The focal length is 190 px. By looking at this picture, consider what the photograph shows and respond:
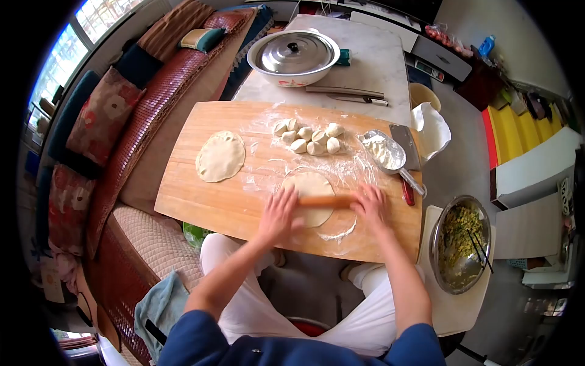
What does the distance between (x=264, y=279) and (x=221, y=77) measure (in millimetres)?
1266

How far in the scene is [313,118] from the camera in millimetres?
633

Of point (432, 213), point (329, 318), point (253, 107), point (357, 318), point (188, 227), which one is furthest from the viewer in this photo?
point (329, 318)

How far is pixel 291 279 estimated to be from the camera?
924mm

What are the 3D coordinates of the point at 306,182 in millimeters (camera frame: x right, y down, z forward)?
(11, -26, 557)

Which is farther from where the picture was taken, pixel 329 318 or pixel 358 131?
pixel 329 318

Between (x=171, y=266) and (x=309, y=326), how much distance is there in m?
0.549

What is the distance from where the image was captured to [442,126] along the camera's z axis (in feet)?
2.068

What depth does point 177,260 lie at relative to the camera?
58.4cm

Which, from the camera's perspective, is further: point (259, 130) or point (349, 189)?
point (259, 130)

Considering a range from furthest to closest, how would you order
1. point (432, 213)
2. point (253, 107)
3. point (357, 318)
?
point (253, 107), point (432, 213), point (357, 318)

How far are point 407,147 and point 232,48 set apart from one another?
1225mm

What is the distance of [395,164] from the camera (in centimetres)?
55.6

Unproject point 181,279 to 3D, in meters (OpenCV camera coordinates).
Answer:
(-0.454, 0.329, 0.533)

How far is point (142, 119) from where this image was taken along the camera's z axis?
0.749 meters

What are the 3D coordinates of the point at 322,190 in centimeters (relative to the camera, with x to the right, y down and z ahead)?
(5.7, -0.4, 54.8)

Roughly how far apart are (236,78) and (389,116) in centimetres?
105.1

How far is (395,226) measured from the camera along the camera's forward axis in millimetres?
524

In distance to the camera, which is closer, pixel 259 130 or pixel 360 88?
pixel 259 130

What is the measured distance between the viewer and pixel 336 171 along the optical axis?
568mm

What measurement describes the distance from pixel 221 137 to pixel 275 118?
0.667ft

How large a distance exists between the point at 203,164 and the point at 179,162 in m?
0.134

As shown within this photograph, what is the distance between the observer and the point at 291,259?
0.932m
